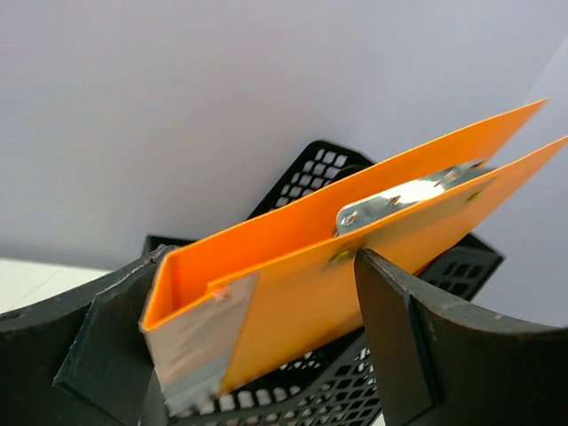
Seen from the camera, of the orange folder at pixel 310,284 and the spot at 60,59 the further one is the spot at 60,59.
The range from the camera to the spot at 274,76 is 0.418 meters.
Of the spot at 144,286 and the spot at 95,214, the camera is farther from the spot at 95,214.
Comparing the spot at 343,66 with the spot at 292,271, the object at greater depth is the spot at 343,66.
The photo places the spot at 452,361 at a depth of 0.066 meters.
